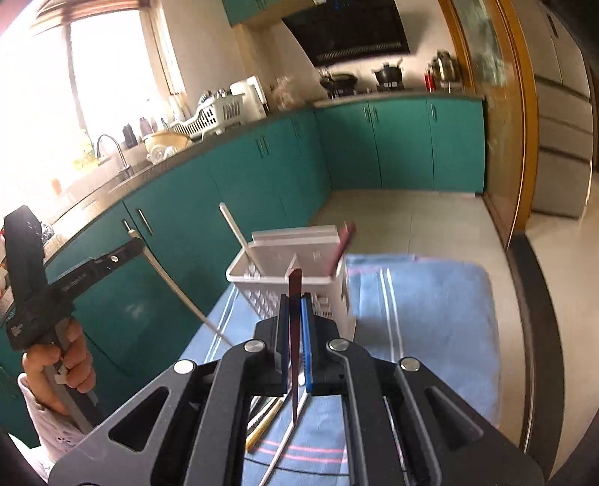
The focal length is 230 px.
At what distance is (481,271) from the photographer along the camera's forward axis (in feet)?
1.106

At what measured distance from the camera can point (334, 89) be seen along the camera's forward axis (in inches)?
59.98

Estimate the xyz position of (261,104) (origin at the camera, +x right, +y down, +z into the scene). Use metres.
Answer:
(-0.203, -0.798, 1.147)

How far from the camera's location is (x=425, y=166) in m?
1.434

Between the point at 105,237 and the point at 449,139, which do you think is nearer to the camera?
the point at 105,237

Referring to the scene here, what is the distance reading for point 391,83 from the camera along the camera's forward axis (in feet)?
4.389

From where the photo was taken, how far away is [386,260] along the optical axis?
0.432 m

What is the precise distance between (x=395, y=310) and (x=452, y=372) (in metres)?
0.145

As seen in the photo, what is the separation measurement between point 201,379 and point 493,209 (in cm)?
173.2

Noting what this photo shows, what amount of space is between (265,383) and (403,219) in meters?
1.498

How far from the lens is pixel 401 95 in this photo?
47.22 inches

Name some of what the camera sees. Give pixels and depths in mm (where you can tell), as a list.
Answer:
- dark red chopstick (294, 295): 122 mm
- white basket (285, 267)

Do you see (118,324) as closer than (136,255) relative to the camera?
No

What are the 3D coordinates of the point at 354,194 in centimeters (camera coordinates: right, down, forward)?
(47.2, -40.0, 182.6)

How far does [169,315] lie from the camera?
0.701 m

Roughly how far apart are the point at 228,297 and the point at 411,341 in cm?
37.2

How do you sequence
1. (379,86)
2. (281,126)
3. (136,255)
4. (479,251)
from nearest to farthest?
1. (136,255)
2. (479,251)
3. (281,126)
4. (379,86)

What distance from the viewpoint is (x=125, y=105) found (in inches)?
35.07
